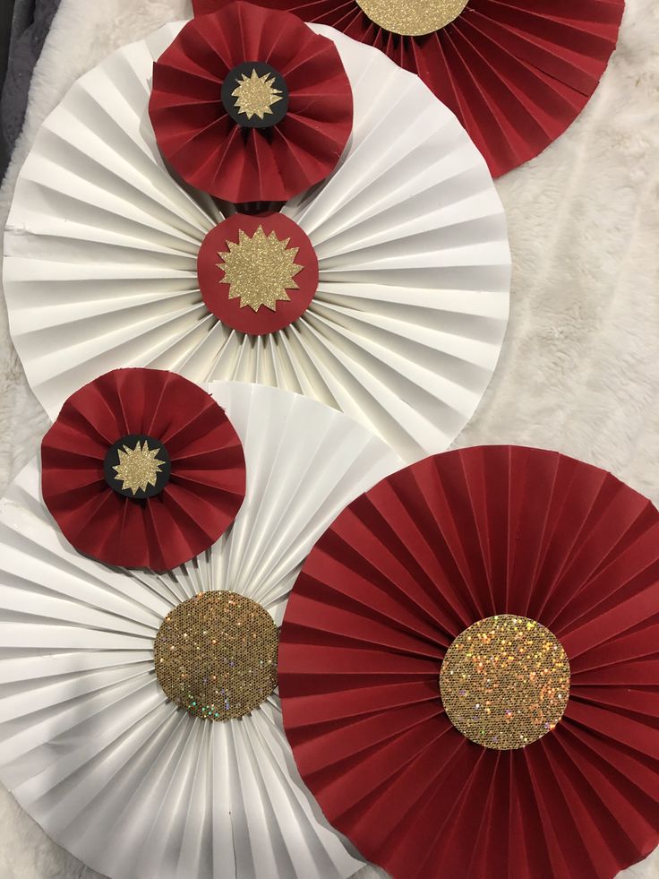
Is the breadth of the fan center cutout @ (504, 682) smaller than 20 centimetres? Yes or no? yes
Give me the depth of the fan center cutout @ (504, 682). 79.9 centimetres
